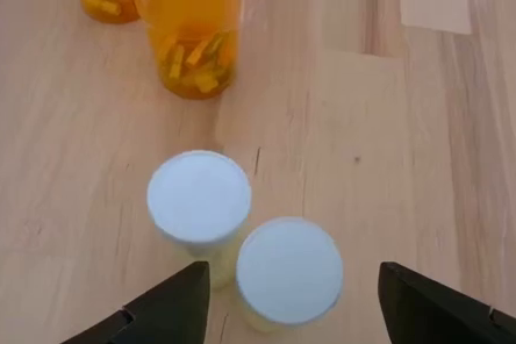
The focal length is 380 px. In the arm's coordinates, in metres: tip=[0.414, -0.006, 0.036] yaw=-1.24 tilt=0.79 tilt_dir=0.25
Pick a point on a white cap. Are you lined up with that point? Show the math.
White cap: at (291, 266)
Going straight down, the gripper lands at: (300, 275)
Gap right in the picture: about -0.005 m
Gap up in the picture: about -0.003 m
Picture right, in the arm's axes = (cos(yaw), sin(yaw)) = (cos(-1.24), sin(-1.24)) = (0.325, -0.946)
Picture up, in the arm's axes = (-sin(yaw), cos(yaw)) = (0.946, 0.325)
Move = gap right * picture right + gap up * picture up = -0.005 * (0.325, -0.946) + (-0.003) * (0.946, 0.325) = (-0.004, 0.004) m
Goal = tip + move = (0.414, -0.006) + (-0.004, 0.004) = (0.410, -0.002) m
Length of the move = sqrt((-0.004)^2 + 0.004^2) = 0.006 m
Lined up (within 0.02 m)? 0.006 < 0.02, so yes
